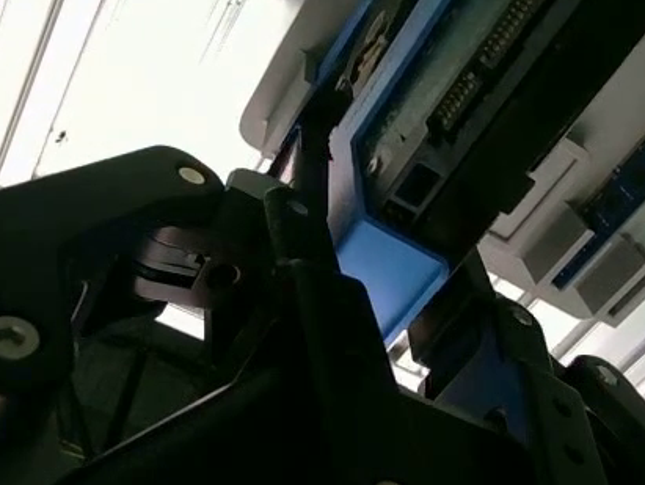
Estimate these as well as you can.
I need to know if the spot at column 112, row 40 is closer than 200 millimetres to the camera.
No
How far would I have to move to get from the spot at column 419, row 248 to the spot at column 570, row 375 in a straight line? Roughly is fine. Write numbers in words.
Thirty-seven millimetres
Give an estimate of the distance between the spot at column 452, row 27 and the spot at column 112, row 40. Roughly is fine. Write numbers in words.
One hundred seventy-eight millimetres
Please tell me the depth of the spot at column 11, row 118 as seen from the camera. Roughly is fine. Write numbers in words.
Two hundred seventy-one millimetres
